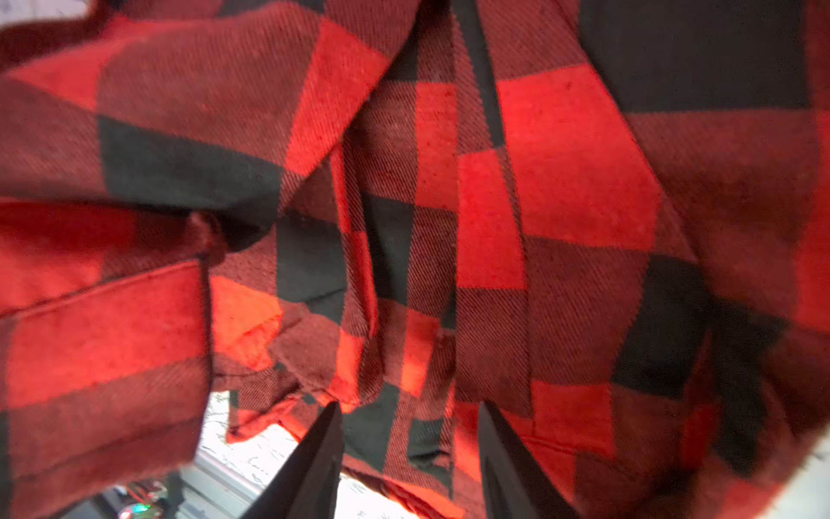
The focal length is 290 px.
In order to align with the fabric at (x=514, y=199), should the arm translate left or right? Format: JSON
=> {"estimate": "right"}
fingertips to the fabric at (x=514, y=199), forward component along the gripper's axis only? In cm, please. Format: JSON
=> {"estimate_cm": 1.9}
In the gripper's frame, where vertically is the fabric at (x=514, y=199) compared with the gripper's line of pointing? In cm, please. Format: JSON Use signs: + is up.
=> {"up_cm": 6.3}
